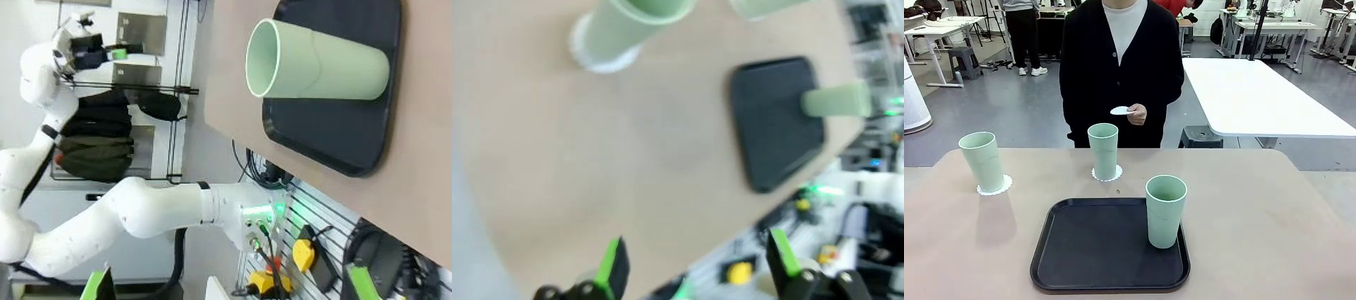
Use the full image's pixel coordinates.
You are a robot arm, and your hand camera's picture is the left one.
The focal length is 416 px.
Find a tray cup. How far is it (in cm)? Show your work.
Position in the image: (314, 64)
Opposite edges: (316, 98), (318, 31)
Span in pixels = √((318 - 316)² + (98 - 31)²) = 67 px
Actual span ≈ 7.5 cm
Depth = focal length × actual span / span in pixels = 416 × 7.5 / 67 = 46.6 cm
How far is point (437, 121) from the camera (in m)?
0.399
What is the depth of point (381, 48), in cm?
48.0
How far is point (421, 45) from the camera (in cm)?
41.6
